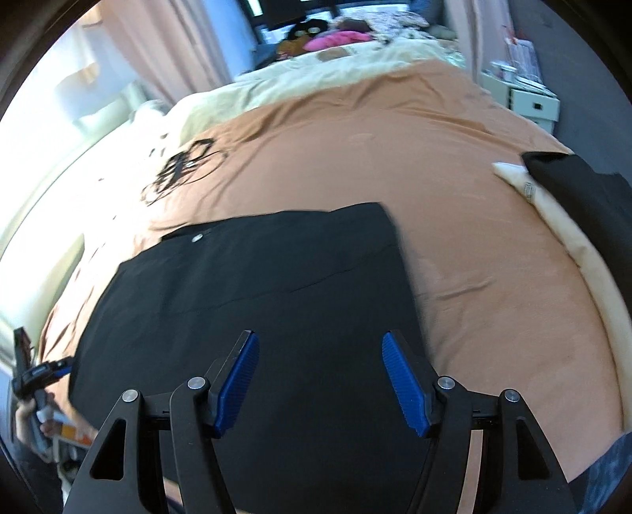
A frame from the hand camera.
Estimate the camera's range to the point at (239, 358). Reply in plain English.
Answer: That's 9.0 centimetres.
What's the spatial distance between the point at (367, 154) and the point at (188, 321)? Reply in plain English.
Answer: About 41.6 centimetres.
Looking at this photo, what's the depth of the point at (367, 154)? Reply in plain English.
Answer: It's about 42.7 centimetres away.
